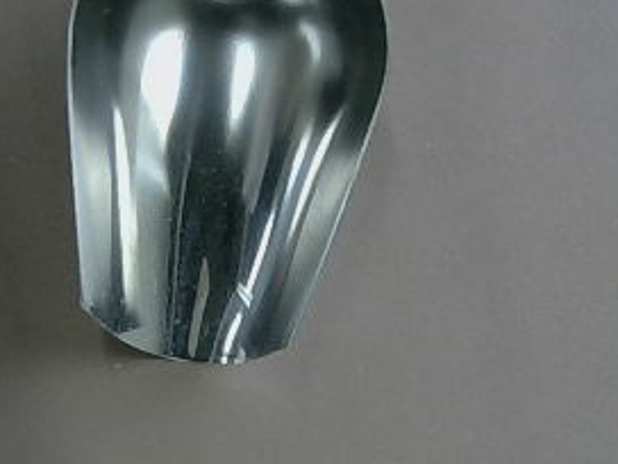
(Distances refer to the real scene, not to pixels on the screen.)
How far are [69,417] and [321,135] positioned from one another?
0.126 metres

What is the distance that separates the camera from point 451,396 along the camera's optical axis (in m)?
0.357

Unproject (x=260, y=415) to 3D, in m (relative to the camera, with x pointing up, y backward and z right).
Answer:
(-0.062, -0.352, -0.017)

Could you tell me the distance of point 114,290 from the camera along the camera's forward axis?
0.332 m

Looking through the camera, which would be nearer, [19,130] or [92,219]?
[92,219]

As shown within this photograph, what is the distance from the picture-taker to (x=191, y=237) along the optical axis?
334 mm

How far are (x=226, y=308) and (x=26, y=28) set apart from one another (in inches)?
4.67

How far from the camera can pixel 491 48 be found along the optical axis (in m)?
0.369

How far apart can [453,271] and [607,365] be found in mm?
62

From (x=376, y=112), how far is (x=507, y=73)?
2.52 inches

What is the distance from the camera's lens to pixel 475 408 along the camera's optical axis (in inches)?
14.05

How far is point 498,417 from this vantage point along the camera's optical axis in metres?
0.357

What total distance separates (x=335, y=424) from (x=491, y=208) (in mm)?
91

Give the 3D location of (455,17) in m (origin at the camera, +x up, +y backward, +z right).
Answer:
(0.073, -0.369, 0.050)

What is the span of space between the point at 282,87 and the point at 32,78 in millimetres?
89

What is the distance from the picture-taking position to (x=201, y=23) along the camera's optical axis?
33.5 centimetres

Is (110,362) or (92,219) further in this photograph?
(110,362)

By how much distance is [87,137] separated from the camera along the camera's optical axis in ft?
1.072

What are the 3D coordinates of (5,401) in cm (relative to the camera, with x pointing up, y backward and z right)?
(-5.7, -34.7, -10.2)

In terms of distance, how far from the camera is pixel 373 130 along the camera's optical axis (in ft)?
1.192

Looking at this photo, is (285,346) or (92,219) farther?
(285,346)
